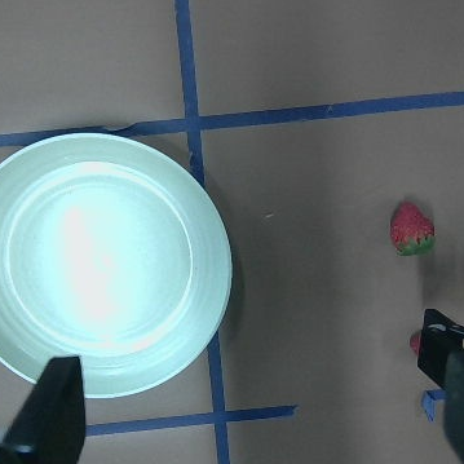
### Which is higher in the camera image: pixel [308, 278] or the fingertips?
pixel [308, 278]

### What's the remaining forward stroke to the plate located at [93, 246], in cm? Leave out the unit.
28.8

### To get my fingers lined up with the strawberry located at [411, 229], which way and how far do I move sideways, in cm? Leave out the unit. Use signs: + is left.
-12.2

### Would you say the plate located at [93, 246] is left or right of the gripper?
left

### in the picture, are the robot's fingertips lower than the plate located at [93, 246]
yes

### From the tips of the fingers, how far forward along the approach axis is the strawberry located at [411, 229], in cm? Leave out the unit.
28.5

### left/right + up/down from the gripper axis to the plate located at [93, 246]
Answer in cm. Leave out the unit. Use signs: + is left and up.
(11.2, -3.8)

